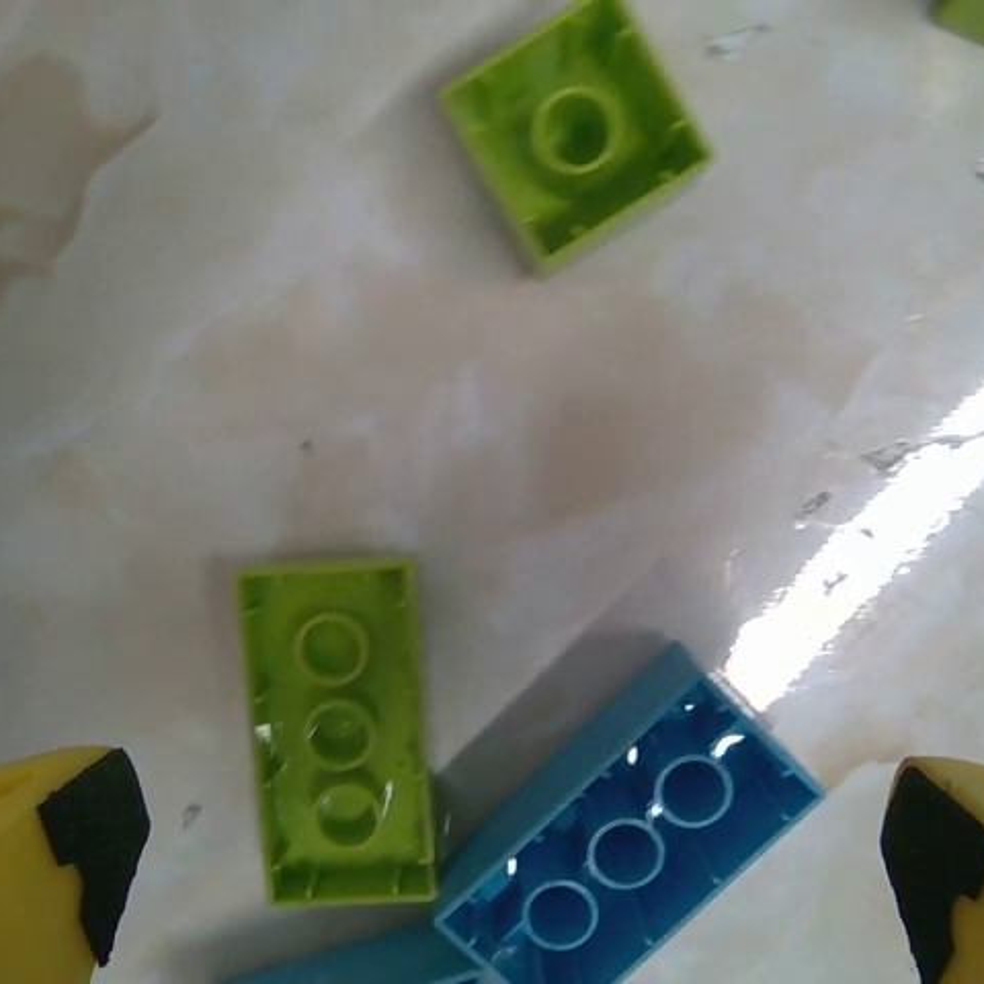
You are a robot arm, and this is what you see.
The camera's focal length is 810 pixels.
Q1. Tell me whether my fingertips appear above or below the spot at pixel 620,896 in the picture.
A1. Above.

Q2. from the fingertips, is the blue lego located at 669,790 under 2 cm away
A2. No.

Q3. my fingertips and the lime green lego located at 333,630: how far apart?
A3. 6.3 cm.

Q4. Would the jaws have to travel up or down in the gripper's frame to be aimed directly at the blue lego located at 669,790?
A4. Down.

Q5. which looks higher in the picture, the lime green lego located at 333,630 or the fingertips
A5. The lime green lego located at 333,630.

